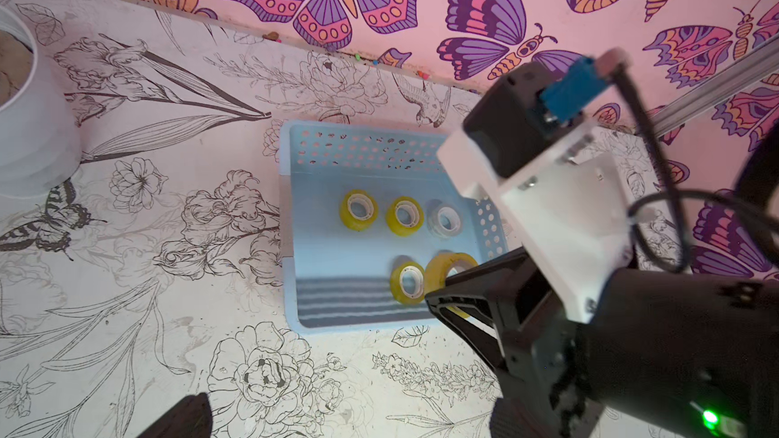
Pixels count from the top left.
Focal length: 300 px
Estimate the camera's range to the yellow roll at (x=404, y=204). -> 40.8 cm
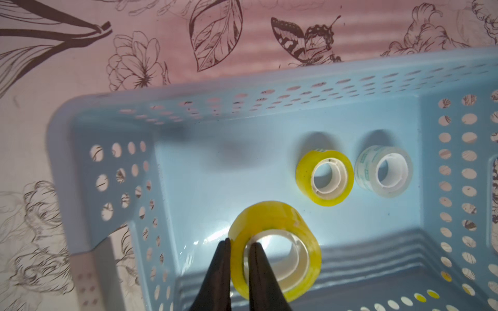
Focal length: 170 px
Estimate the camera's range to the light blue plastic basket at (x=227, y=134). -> 15.9 cm
